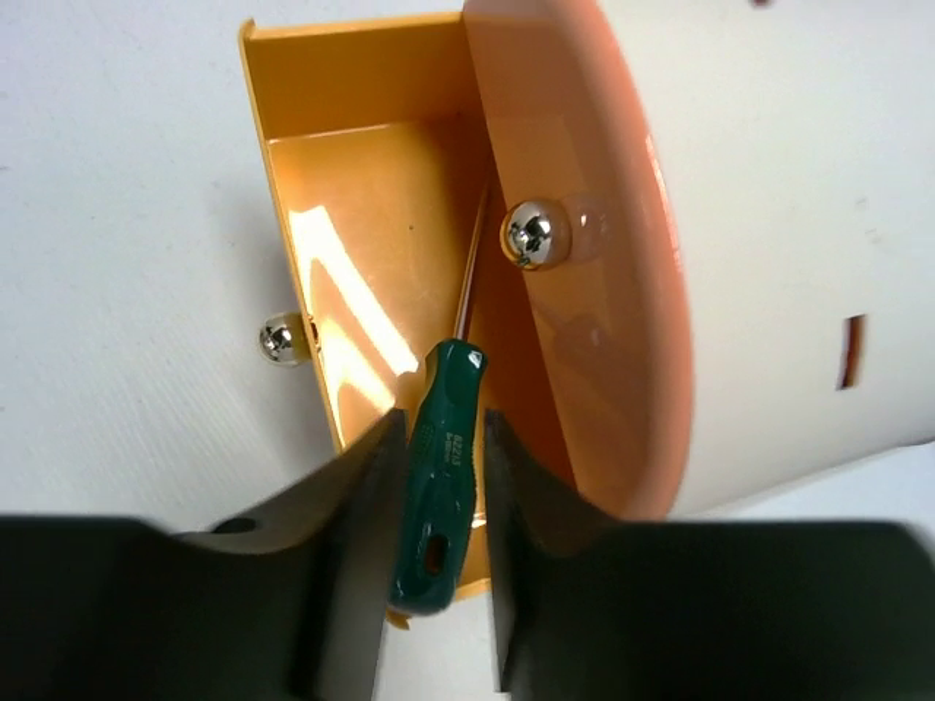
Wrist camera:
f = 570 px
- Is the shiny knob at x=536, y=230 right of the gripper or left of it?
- Pretty sure it's right.
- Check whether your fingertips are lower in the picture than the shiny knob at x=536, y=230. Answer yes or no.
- Yes.
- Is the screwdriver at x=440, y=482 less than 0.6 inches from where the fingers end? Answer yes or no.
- No.
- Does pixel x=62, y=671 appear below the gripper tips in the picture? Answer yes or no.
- Yes.
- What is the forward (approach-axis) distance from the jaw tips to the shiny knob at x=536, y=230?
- The shiny knob at x=536, y=230 is 2.4 inches ahead.
